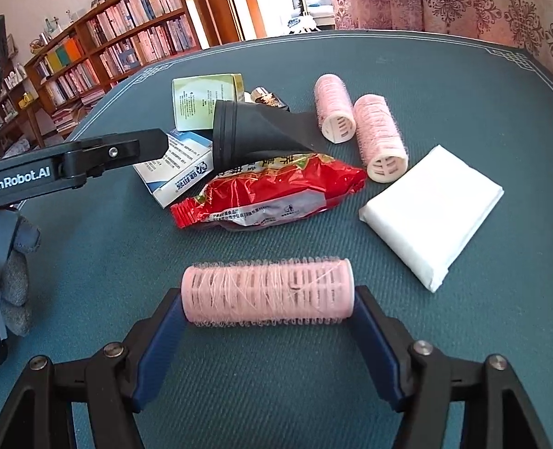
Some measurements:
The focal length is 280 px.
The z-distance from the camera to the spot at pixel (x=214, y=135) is 16.2cm.
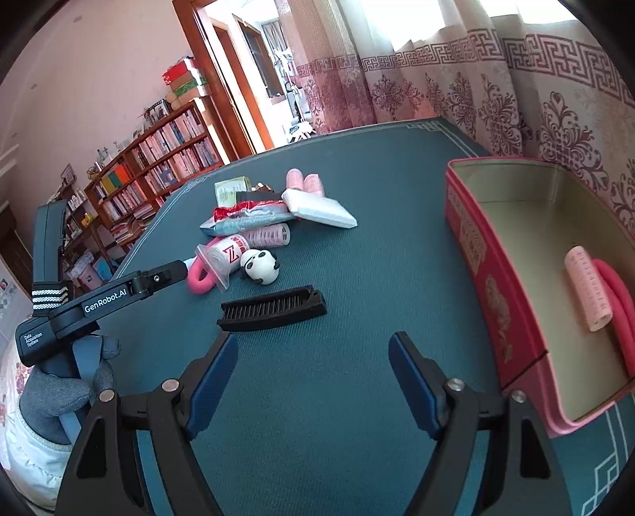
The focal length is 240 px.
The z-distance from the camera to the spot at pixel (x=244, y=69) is 193.6cm.
